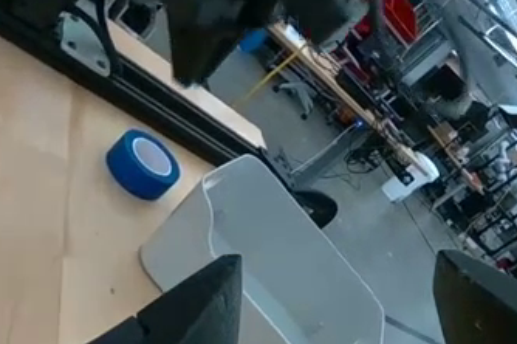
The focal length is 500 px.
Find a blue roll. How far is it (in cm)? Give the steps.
Location: (143, 166)
Endpoints: (119, 141), (167, 189)
Apparent span = √((167 - 119)² + (189 - 141)²) = 68 px
Real span ≈ 5.7 cm
Distance from the camera = focal length · real span / apparent span = 500 · 5.7 / 68 = 41.9 cm
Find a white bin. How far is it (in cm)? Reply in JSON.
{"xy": [311, 309], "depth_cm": 48.6}
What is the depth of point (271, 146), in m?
3.498
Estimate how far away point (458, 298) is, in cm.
9.3
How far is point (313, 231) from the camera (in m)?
0.469
